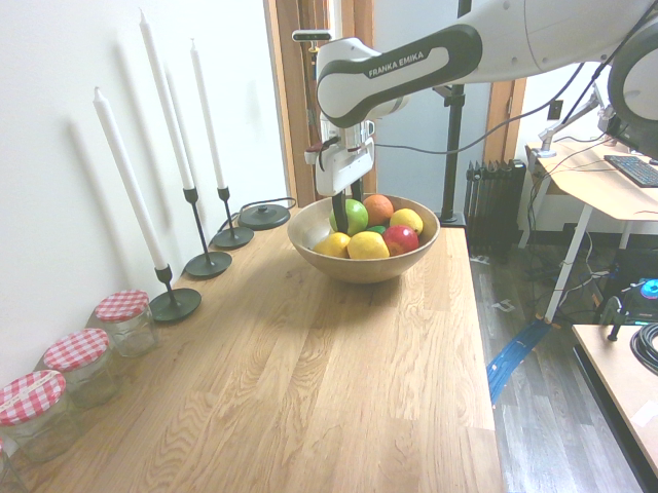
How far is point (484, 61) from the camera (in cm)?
50.0
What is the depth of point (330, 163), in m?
0.713
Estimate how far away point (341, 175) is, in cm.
75.1
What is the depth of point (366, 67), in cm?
56.5
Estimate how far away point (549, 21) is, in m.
0.454
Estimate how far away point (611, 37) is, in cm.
44.5
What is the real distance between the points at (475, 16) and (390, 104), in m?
0.181
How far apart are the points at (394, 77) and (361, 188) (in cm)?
32.5
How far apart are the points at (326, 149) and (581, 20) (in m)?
0.400
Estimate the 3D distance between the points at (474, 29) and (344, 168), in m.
0.328
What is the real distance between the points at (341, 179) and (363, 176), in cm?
11.7
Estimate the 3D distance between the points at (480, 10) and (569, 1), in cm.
9.7
